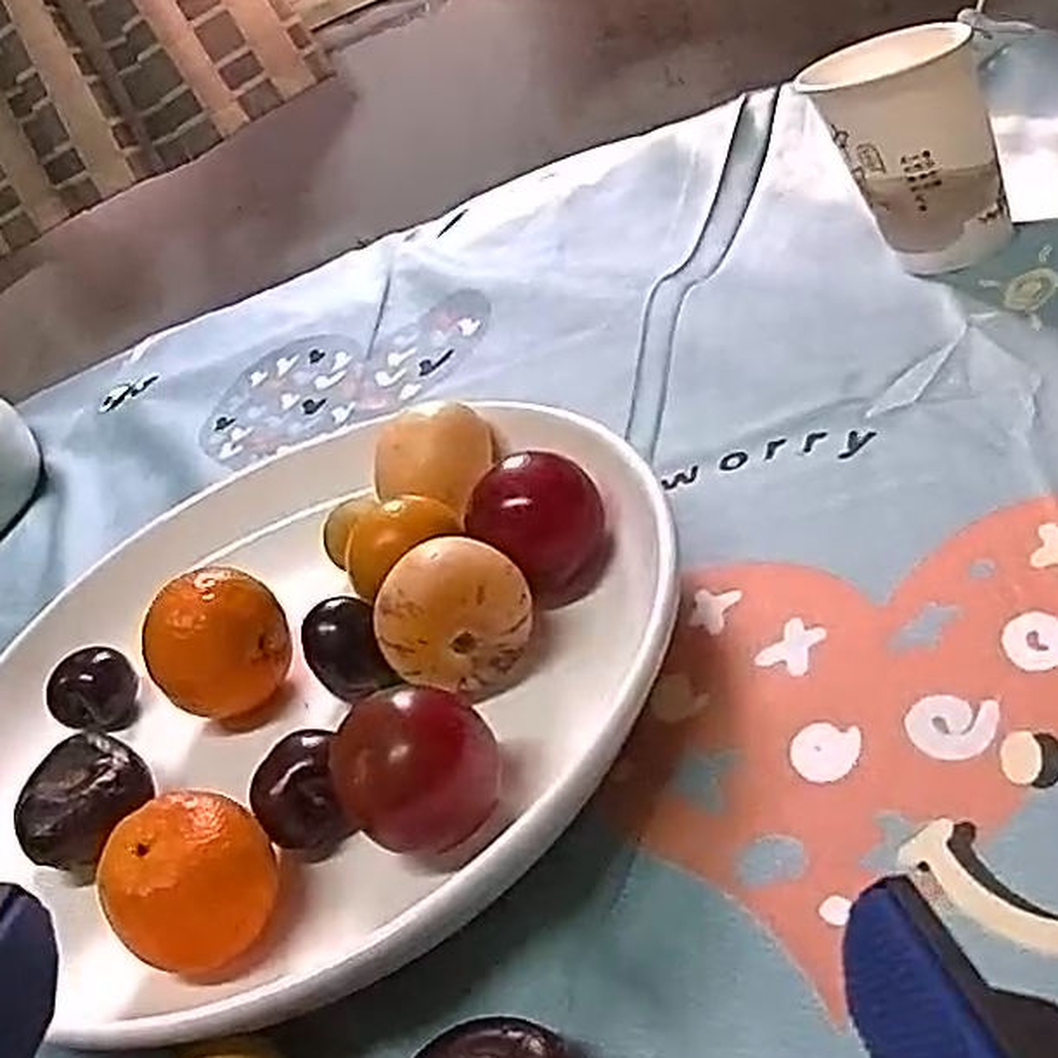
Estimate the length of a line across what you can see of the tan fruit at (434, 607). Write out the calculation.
Real span: about 4.1 cm
Opposite edges: (380, 589), (529, 639)
Apparent span = sqrt((529 - 380)^2 + (639 - 589)^2) = 157 px
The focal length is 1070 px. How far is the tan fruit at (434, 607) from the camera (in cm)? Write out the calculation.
Distance from the camera = focal length * real span / apparent span = 1070 * 4.1 / 157 = 27.9 cm
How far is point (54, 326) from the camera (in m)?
1.264
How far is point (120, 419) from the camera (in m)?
0.625
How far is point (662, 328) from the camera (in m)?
0.407
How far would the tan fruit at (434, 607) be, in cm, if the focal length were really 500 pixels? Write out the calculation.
Distance from the camera = focal length * real span / apparent span = 500 * 4.1 / 157 = 13.1 cm
